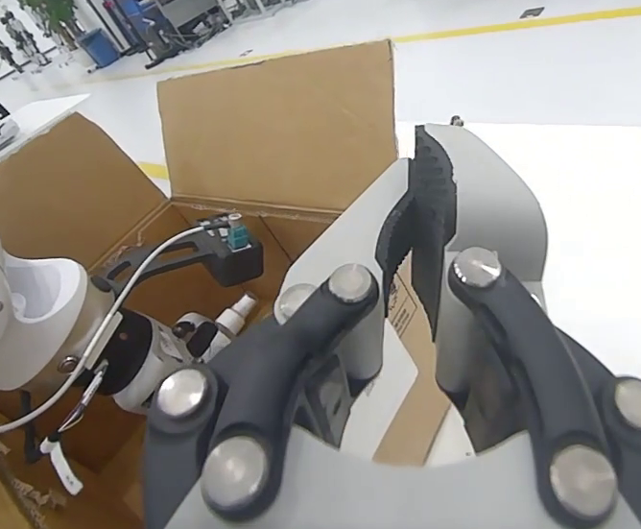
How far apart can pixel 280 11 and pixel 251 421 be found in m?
5.237

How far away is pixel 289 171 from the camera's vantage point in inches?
14.47

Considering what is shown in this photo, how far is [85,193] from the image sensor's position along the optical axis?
1.455 feet

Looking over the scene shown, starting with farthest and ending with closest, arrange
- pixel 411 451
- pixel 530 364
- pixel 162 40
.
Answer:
pixel 162 40 → pixel 411 451 → pixel 530 364

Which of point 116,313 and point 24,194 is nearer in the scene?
point 116,313

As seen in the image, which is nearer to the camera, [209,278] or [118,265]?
[118,265]

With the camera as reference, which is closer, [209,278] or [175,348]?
[175,348]

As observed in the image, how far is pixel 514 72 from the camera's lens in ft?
5.892

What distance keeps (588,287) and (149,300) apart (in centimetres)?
40.1

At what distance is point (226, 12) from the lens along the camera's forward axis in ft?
16.014

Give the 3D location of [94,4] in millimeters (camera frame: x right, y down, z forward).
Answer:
(-2477, -2769, 4999)

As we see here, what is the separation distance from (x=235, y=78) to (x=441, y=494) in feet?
1.255

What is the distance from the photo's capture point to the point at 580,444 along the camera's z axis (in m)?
0.062

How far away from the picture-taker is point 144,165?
3017 mm

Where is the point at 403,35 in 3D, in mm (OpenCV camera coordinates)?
(467, -1411, 2660)

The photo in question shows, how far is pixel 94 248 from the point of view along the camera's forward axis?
452mm

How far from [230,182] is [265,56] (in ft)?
11.753

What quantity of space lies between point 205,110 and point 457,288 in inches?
15.66

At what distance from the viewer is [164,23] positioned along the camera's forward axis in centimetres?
499.2

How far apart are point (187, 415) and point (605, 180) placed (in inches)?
19.16

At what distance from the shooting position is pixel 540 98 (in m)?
1.593

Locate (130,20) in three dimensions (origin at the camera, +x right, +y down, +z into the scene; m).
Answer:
(-2.150, -2.661, 5.120)

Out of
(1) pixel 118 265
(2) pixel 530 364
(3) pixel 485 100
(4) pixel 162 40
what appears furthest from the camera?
(4) pixel 162 40
